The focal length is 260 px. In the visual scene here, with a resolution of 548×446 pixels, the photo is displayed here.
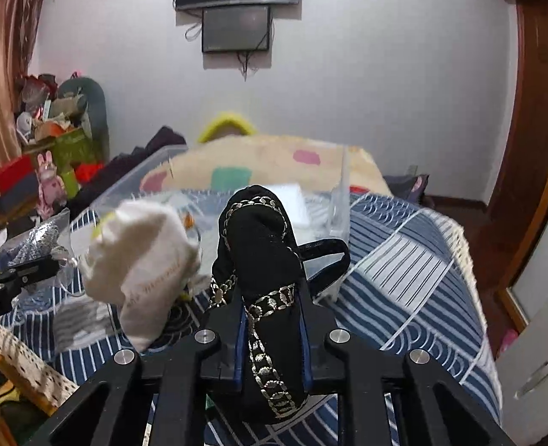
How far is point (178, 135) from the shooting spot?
918 mm

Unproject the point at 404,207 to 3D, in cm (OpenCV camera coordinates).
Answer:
(17.0, -2.0, 31.2)

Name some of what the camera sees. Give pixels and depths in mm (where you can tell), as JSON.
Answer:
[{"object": "grey bag", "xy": [37, 239]}, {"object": "white pouch", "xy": [147, 263], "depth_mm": 164}, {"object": "checked blanket", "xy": [406, 270], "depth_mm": 227}, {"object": "black strap", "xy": [326, 248]}, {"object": "bin", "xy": [339, 205]}]

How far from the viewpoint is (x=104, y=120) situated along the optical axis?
140.6 centimetres

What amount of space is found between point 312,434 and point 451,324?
146 mm

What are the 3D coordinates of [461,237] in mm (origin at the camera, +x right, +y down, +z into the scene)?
(266, 19, 303)

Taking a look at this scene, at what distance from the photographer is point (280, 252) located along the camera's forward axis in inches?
4.48

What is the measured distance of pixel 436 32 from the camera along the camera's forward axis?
1.112m

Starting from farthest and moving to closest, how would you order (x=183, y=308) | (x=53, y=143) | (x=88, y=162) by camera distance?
(x=88, y=162)
(x=53, y=143)
(x=183, y=308)

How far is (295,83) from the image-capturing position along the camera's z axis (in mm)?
1400

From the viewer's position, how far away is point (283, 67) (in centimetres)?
135.1

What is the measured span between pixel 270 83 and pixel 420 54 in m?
1.002

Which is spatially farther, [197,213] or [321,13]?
[321,13]

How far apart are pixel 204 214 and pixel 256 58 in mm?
1377

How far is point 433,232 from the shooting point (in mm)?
271

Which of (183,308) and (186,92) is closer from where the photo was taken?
(183,308)

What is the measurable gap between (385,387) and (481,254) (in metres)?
1.823

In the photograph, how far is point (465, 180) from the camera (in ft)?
5.489
